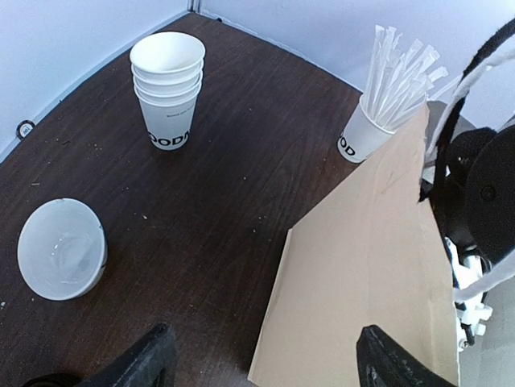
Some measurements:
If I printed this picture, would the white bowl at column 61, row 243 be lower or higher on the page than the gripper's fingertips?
Higher

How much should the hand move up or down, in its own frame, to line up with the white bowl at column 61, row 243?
2.9 in down

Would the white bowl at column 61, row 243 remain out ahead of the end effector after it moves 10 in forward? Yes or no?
No

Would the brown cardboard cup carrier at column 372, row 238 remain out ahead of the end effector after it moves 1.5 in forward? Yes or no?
Yes

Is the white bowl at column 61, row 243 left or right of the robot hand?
Left

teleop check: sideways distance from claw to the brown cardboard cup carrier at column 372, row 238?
2.8 in to the right

